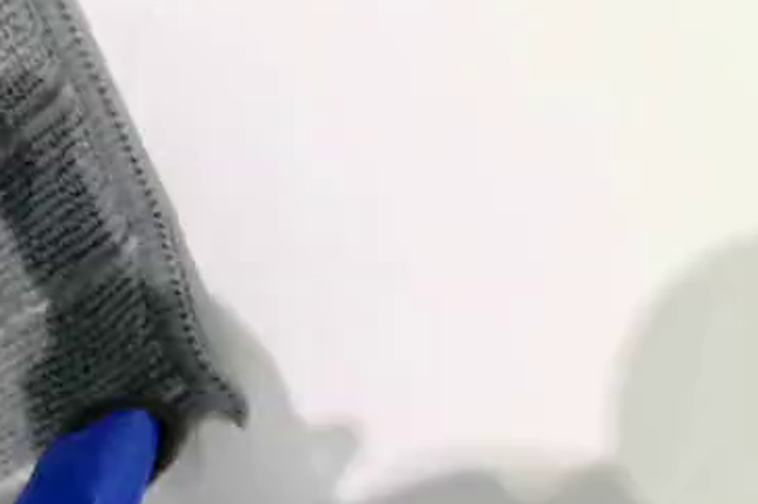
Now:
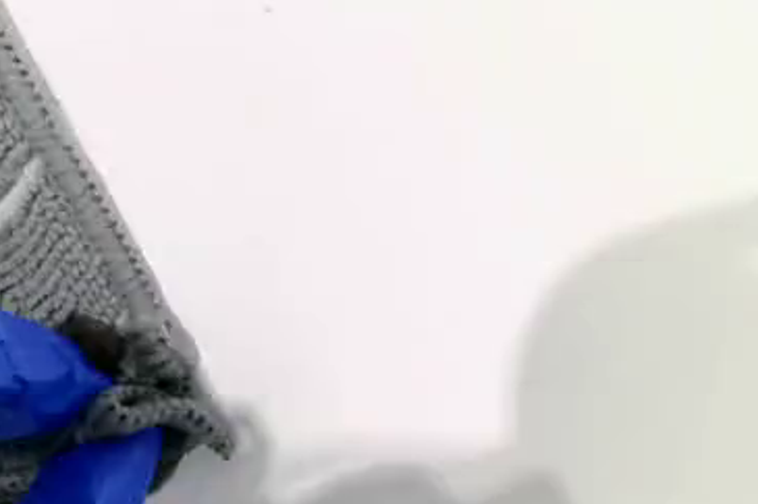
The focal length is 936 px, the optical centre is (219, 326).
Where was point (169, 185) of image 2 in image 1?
[205, 172]
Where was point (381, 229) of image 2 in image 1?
[387, 214]
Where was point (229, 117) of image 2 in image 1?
[254, 109]
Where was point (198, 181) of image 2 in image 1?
[229, 169]
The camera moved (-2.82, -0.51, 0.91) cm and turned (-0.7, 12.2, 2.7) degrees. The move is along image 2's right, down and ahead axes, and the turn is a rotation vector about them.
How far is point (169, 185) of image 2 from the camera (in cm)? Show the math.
Same point in image 1: (205, 172)
Lens distortion: small
With the camera's turn undone = (205, 172) rotated by (0.7, -12.2, -2.7) degrees = (-6, 161)
Disparity in x = -6 − 169 = -175 px
Pixels from centre = -6 − 219 = -225 px
Depth = (focal length × move right − pixels from centre × move ahead) ÷ disparity = (936 × (-2.82) − (-225) × 0.91) ÷ (-175) = (-2639.52 − (-204.75)) ÷ (-175) = -2434.77 ÷ (-175) = 13.9 cm
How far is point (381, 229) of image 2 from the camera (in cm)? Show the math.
Same point in image 1: (387, 214)
Lens distortion: small
With the camera's turn undone = (387, 214) rotated by (0.7, -12.2, -2.7) degrees = (180, 201)
Disparity in x = 180 − 381 = -201 px
Pixels from centre = 180 − 219 = -39 px
Depth = (focal length × move right − pixels from centre × move ahead) ÷ disparity = (936 × (-2.82) − (-39) × 0.91) ÷ (-201) = (-2639.52 − (-35.49)) ÷ (-201) = -2604.03 ÷ (-201) = 13.0 cm
